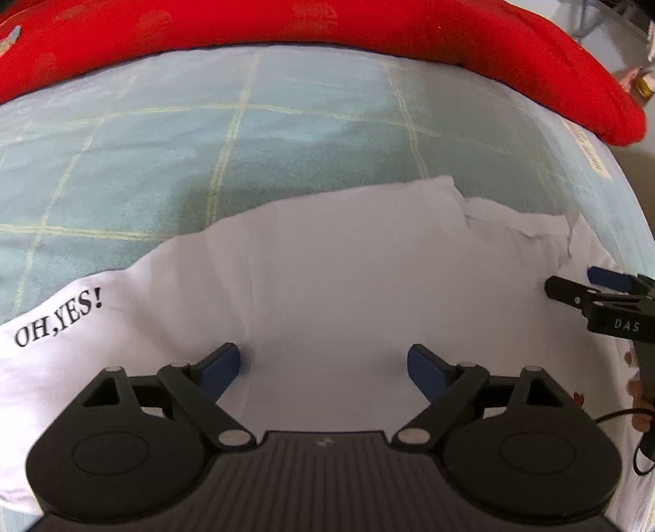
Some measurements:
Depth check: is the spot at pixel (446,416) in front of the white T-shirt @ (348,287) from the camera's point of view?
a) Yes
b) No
a
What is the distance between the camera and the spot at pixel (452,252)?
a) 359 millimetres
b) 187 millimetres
b
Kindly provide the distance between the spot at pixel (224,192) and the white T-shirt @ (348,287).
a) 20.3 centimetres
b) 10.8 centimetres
b
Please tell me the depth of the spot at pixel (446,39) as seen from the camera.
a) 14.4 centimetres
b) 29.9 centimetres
b
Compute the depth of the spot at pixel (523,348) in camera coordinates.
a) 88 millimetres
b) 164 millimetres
b
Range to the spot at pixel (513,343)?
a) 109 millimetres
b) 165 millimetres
b
